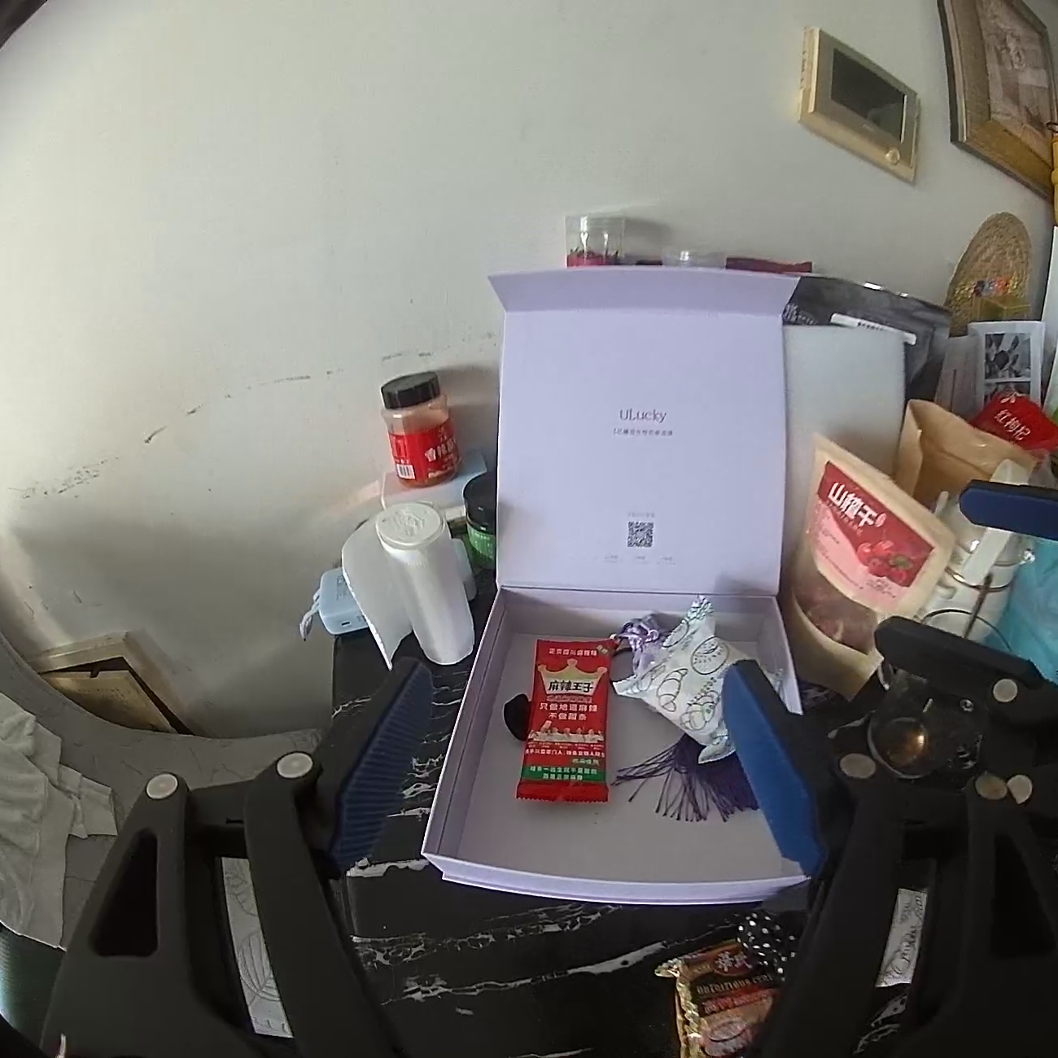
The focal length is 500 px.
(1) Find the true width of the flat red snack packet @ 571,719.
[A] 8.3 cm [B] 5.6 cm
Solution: B
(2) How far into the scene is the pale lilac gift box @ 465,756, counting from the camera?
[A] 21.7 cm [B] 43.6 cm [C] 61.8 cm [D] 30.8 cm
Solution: D
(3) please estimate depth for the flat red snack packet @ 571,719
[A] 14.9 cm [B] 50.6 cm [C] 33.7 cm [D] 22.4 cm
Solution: C
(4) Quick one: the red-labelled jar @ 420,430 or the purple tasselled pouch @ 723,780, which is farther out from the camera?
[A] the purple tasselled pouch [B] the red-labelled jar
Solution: B
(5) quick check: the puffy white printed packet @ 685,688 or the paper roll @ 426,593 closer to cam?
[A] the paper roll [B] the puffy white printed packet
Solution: B
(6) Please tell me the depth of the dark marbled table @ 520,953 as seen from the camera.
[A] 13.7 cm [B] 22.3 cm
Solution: B
